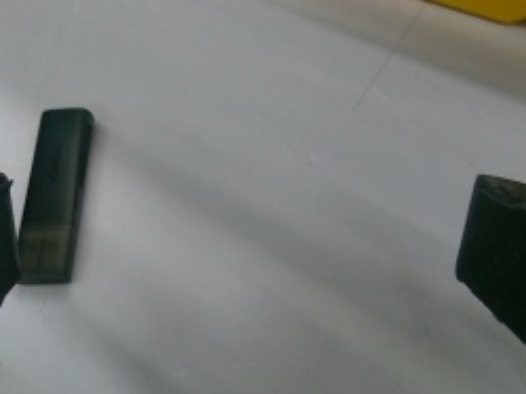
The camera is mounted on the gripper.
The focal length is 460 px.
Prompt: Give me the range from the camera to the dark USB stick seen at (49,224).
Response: Its depth is about 136mm.

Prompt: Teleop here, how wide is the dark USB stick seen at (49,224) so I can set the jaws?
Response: Around 16mm across.

